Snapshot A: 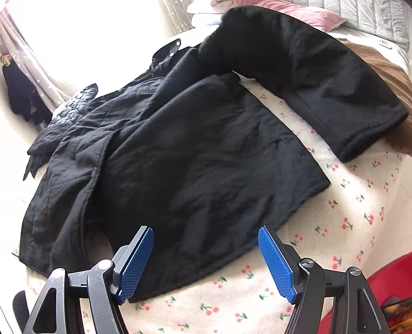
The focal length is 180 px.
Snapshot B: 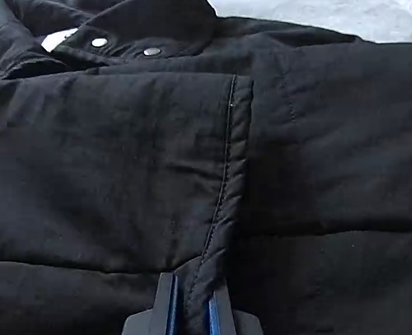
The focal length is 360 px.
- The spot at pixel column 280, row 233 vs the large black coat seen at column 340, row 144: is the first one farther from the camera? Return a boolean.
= False
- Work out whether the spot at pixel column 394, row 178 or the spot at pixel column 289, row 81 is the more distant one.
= spot at pixel column 289, row 81
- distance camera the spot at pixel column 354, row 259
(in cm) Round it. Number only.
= 12
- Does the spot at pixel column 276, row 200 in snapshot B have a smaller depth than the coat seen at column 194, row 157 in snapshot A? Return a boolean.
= True
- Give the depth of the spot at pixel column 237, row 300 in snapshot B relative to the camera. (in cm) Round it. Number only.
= 11
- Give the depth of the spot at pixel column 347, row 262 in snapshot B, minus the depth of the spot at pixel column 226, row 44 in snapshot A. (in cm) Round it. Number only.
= -16
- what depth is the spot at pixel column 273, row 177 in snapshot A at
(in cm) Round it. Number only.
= 16
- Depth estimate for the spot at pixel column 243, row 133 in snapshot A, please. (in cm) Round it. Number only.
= 21
